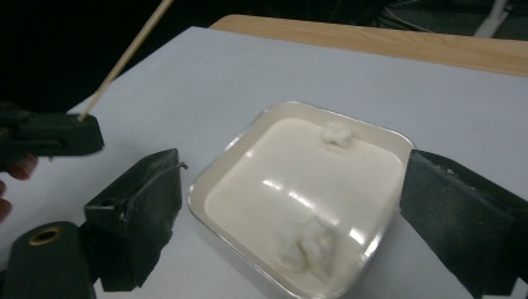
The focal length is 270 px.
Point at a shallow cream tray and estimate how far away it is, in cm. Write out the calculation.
Pixel: (283, 177)
Endpoints: (251, 263), (355, 120)
Size in the image = sqrt((355 - 251)^2 + (263 - 120)^2) = 177 px
Physical size: about 14.8 cm
Depth = focal length * physical size / size in the image = 270 * 14.8 / 177 = 22.6 cm
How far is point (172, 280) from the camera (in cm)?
20.5
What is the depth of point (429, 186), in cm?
8.0
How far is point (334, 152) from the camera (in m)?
0.244
